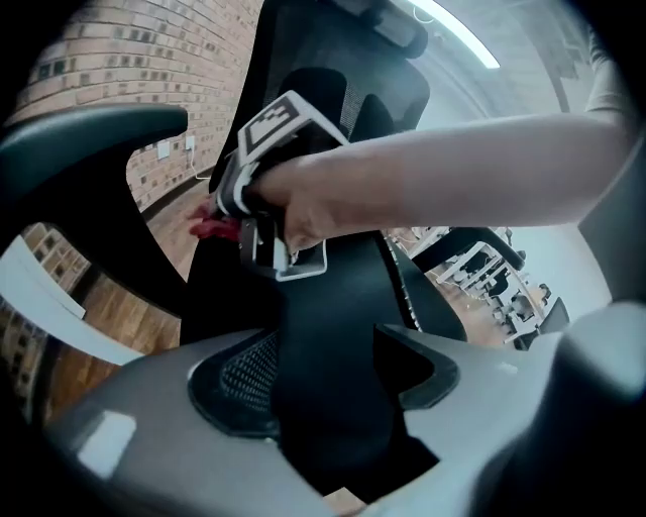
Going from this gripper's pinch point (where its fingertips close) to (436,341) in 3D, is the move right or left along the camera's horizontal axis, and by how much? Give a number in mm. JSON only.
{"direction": "right", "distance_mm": 33}

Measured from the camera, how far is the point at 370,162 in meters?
0.09

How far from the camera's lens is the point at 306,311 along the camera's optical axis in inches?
7.64

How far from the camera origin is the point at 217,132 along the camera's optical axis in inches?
37.79

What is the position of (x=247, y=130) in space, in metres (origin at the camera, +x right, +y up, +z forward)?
(-0.077, 0.122, 0.116)

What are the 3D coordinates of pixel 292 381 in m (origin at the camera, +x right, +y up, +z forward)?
(-0.035, -0.130, 0.128)

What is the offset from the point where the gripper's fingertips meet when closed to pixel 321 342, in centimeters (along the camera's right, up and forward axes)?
(-1.4, -5.5, 6.2)

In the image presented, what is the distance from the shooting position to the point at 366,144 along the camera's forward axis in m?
0.10

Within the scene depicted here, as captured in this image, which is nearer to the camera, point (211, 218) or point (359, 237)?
point (211, 218)

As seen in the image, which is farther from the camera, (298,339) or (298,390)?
(298,339)

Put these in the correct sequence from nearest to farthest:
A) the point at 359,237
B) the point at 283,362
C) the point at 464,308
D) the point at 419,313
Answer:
the point at 283,362, the point at 419,313, the point at 359,237, the point at 464,308

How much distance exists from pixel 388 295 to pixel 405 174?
0.779 feet

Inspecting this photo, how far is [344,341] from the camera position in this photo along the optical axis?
183mm

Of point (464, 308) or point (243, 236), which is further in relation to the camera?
point (464, 308)

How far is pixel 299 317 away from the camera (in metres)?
0.18

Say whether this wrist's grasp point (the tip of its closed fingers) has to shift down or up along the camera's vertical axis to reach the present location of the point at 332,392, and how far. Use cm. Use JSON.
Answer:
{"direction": "down", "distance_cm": 9.7}

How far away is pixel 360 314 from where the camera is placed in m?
0.22

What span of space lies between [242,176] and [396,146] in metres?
0.12

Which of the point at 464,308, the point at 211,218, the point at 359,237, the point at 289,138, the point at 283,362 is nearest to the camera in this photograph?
the point at 289,138

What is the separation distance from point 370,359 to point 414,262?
0.33 metres

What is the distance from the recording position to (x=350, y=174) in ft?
0.31

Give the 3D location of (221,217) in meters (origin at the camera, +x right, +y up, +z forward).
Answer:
(-0.133, 0.047, 0.169)

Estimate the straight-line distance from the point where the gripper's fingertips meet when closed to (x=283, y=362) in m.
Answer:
0.09

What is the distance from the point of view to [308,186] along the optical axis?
10.6 cm

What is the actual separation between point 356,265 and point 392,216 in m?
0.23

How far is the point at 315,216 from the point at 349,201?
2.7 centimetres

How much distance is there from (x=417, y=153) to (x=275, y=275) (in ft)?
0.45
